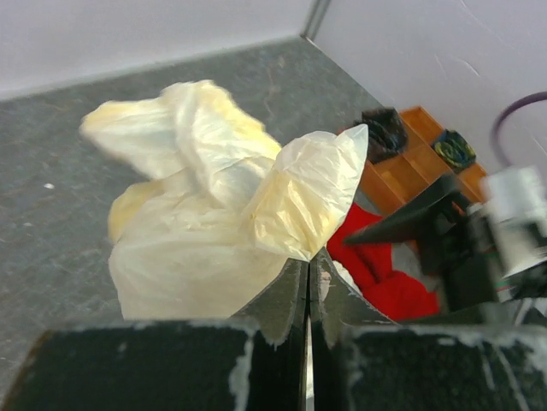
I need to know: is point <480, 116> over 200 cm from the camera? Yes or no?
No

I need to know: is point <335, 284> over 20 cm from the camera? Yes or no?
No

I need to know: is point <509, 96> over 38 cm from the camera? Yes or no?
Yes

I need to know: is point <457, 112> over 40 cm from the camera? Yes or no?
Yes

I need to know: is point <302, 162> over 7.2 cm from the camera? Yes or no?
Yes

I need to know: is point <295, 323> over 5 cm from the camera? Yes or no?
Yes

